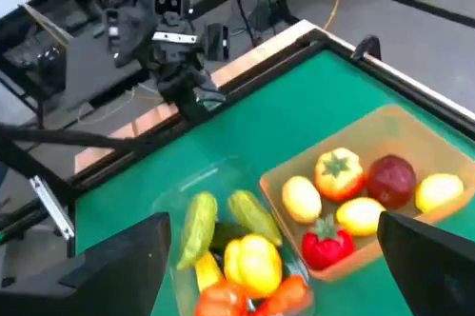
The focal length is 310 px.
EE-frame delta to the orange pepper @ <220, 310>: left by 4.6 centimetres, down by 21.5 centimetres, forward by 17.6 centimetres
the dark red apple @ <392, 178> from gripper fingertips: 35.8 centimetres
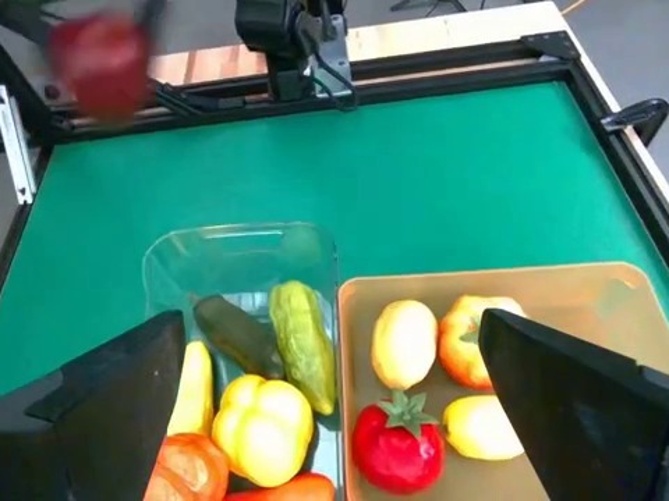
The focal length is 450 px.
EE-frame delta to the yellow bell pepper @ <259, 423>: left by 3.9 centimetres, down by 17.6 centimetres, forward by 16.6 centimetres
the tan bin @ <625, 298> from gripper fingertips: 38.5 centimetres
